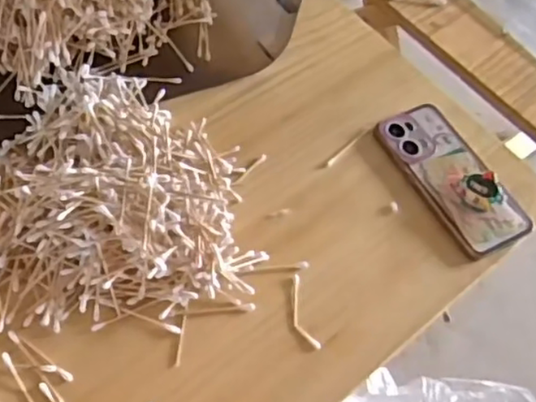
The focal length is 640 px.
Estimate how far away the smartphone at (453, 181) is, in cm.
62.1
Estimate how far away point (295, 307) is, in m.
0.540
